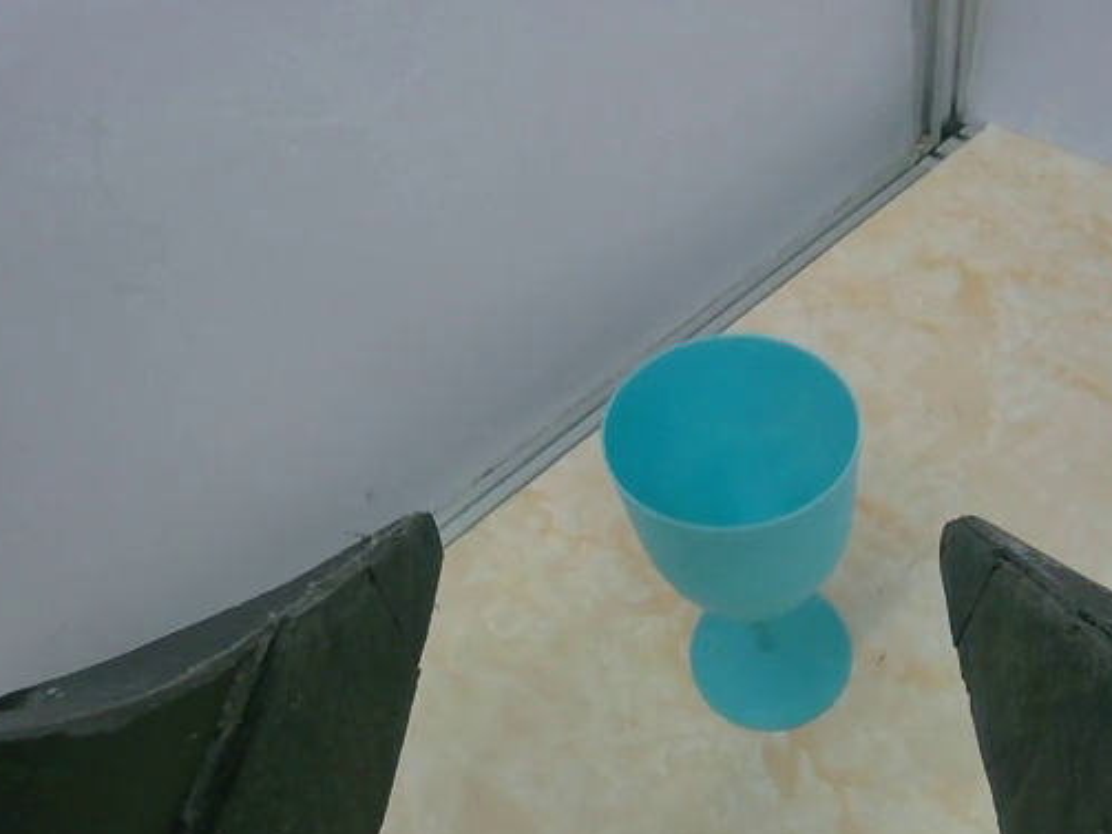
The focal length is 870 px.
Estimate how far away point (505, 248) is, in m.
0.48
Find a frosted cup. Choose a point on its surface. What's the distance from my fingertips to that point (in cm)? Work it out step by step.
Where the fingertips would meet: at (690, 535), depth ≈ 14.9 cm
Frosted cup: at (730, 439), depth ≈ 32.0 cm
Forward = object depth - fingertip depth = 32.0 - 14.9 = 17.1 cm
Right of the fingertips ≈ 1.6 cm
Down from the fingertips ≈ -1.4 cm
Total distance = √(forward² + right² + down²) = √(17.1² + 1.6² + (-1.4)²) = 17.2 cm
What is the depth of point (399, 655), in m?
0.13
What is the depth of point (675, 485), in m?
0.32
